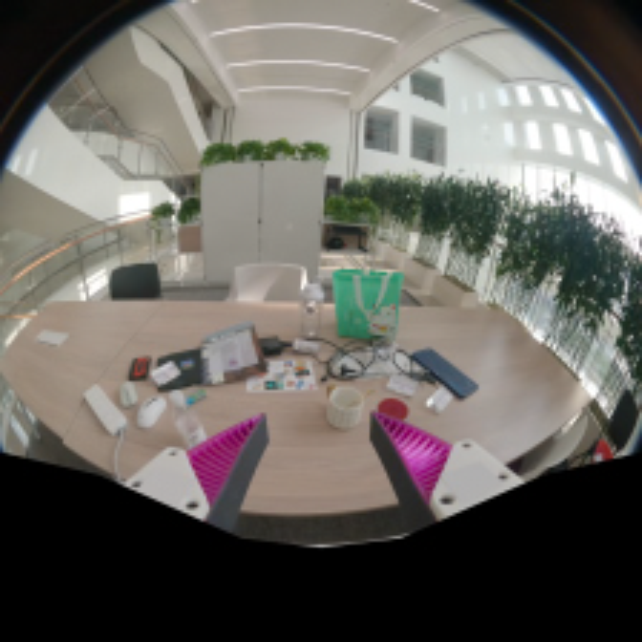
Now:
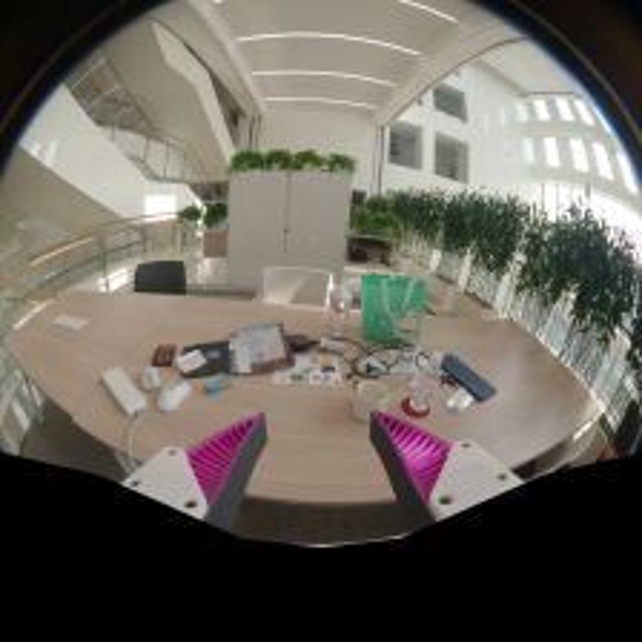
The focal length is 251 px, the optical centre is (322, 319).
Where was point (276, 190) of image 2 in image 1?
[248, 181]
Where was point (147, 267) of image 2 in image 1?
[122, 272]
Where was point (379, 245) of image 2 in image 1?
[356, 231]
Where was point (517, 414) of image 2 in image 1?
[500, 410]
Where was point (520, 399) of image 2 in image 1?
[503, 394]
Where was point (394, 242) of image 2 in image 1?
[370, 227]
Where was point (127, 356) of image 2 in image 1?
[106, 372]
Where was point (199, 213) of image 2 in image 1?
[173, 209]
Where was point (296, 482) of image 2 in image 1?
[275, 495]
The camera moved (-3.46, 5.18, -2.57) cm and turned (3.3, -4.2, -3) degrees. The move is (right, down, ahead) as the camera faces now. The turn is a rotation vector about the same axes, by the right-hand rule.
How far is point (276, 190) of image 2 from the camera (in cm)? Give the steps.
Match in image 1: (248, 181)
Lens distortion: too large to triangulate
Depth ≈ 276.3 cm
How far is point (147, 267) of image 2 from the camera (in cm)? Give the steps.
Match in image 1: (122, 272)
Lens distortion: too large to triangulate
Depth ≈ 147.7 cm
